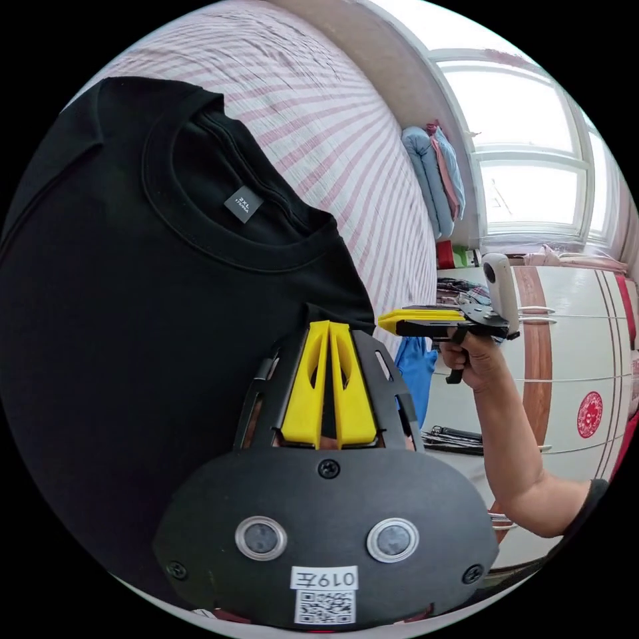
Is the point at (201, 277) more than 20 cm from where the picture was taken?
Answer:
No
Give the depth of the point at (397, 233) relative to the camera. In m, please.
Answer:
About 0.384 m from the camera.
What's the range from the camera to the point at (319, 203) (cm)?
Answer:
Estimated at 18.7 cm.
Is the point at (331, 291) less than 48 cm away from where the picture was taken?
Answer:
Yes
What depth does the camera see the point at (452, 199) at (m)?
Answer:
0.722 m from the camera.
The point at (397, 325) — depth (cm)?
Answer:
Close to 19.4 cm.
